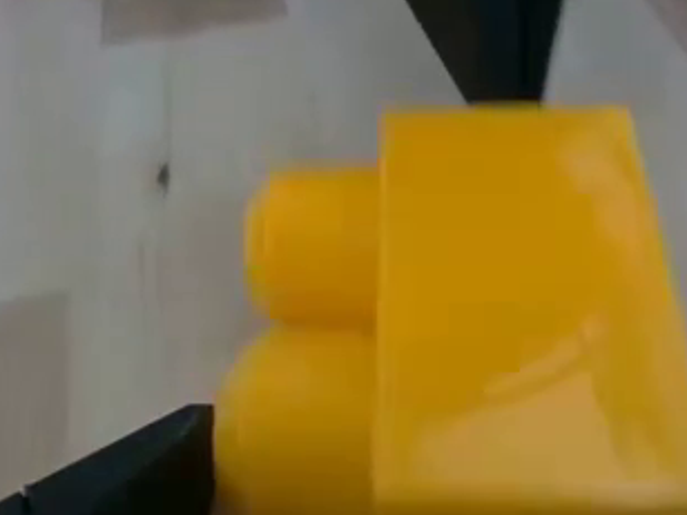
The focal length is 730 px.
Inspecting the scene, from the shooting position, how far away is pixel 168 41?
7.08 inches

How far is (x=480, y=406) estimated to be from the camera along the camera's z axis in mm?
80

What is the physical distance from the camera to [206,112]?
163 millimetres

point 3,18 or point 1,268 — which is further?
point 3,18

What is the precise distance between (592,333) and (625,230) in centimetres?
1.7

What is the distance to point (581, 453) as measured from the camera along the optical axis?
7.6cm

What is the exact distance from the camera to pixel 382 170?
0.104m

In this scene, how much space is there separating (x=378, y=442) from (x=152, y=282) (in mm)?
69

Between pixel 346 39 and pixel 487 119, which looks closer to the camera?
pixel 487 119

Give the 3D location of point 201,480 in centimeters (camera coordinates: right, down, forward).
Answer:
(-1.9, 3.0, 9.8)

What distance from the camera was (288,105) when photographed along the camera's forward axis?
163 mm

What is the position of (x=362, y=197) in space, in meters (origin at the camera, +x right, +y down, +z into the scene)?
(0.003, -0.008, 0.105)

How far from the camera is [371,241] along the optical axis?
10.0 centimetres

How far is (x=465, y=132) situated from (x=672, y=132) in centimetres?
6.7

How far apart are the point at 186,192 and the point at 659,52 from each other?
0.363 ft

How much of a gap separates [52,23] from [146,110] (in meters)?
0.045

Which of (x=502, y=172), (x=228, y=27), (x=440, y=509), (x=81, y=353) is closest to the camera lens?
(x=440, y=509)

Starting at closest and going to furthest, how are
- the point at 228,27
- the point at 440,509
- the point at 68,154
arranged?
the point at 440,509, the point at 68,154, the point at 228,27

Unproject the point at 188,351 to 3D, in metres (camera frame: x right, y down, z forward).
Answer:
(-0.026, 0.016, 0.125)

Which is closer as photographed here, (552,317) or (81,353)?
(552,317)

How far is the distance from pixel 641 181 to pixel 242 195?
7.7cm

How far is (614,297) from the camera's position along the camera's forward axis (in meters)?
0.087

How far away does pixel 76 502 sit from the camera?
7.3cm
